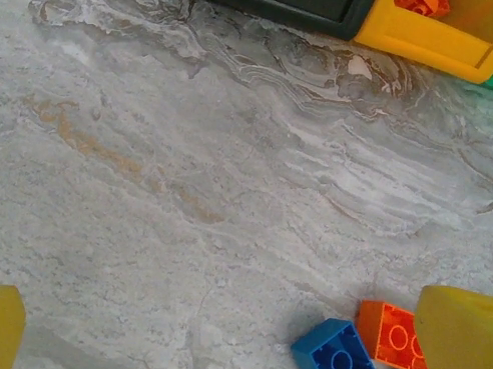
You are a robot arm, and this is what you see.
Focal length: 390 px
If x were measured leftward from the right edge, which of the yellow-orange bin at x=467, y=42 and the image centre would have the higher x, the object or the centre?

the centre

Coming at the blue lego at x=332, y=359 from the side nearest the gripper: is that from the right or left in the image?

left

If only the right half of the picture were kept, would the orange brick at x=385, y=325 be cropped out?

no

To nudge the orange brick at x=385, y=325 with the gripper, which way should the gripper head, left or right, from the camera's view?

right

